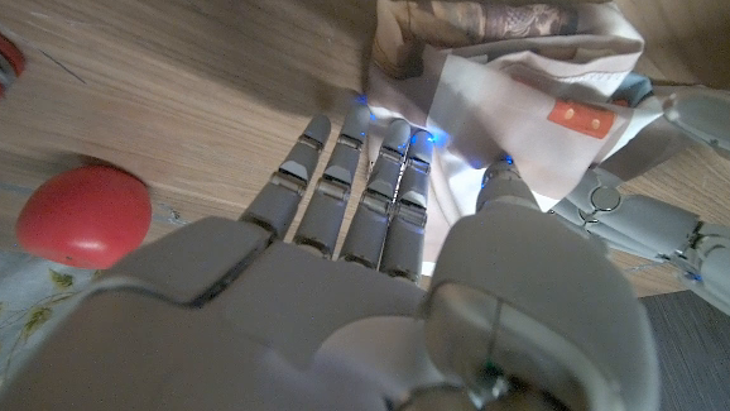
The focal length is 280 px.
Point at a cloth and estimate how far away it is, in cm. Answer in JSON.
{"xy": [499, 73], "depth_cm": 12.3}
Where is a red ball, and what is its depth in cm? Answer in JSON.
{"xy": [85, 218], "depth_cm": 20.7}
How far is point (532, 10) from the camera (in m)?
0.121
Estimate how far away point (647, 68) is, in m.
0.151
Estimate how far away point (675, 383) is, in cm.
127.7
